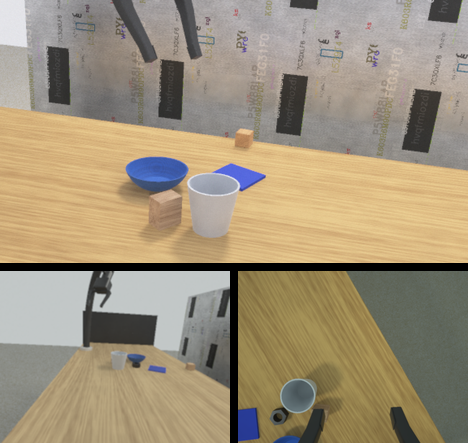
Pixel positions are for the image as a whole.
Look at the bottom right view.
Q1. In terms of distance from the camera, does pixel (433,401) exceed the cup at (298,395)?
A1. yes

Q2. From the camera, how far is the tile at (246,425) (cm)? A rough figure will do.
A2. 42

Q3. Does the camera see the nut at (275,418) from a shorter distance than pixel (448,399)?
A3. yes

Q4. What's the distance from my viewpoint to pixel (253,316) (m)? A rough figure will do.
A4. 0.42

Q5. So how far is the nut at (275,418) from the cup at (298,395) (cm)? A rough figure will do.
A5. 9

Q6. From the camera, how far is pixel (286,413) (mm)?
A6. 417

